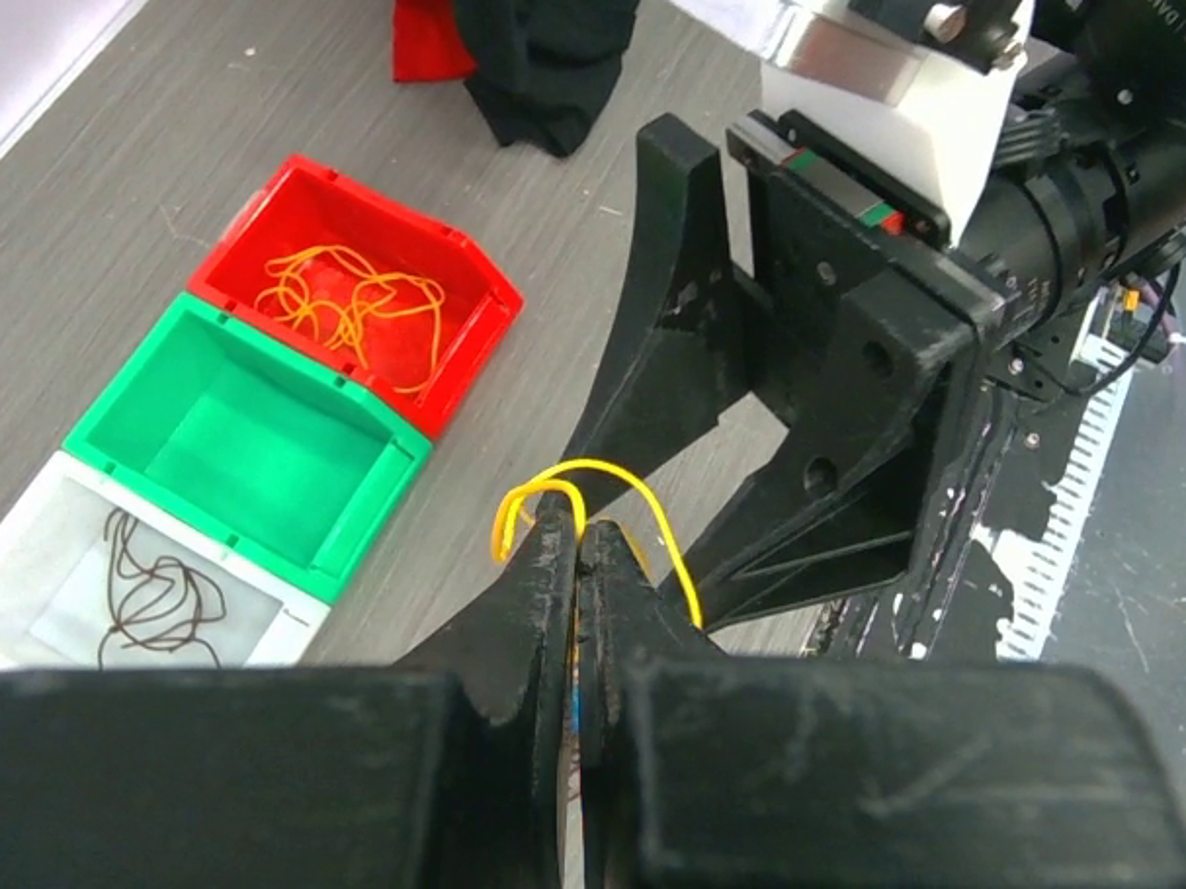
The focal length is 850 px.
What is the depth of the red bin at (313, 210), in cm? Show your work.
True size ~ 18.5 cm
Edge pixels: (242, 212), (485, 359)
Size in the image = sqrt((485 - 242)**2 + (359 - 212)**2) = 284 px
Depth = focal length * true size / size in the image = 850 * 18.5 / 284 = 55.4 cm
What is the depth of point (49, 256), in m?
0.626
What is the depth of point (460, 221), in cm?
64.6
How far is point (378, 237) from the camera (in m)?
0.597
